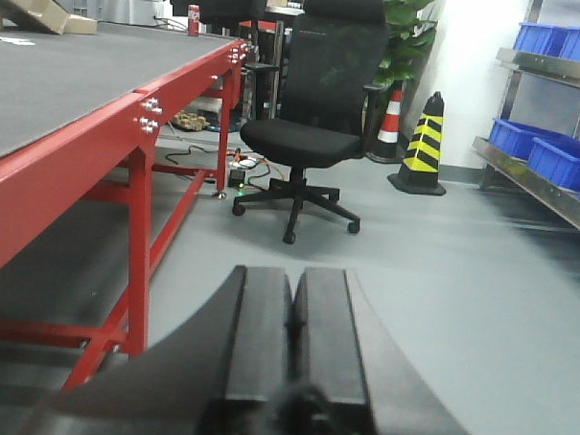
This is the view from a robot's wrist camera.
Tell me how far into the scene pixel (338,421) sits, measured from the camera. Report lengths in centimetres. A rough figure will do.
8 centimetres
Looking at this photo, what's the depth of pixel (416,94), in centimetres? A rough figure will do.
339 centimetres
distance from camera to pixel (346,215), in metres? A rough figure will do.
2.25 metres
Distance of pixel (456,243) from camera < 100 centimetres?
no
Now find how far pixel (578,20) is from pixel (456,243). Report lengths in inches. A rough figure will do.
59 inches
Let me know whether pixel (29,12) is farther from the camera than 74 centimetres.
yes
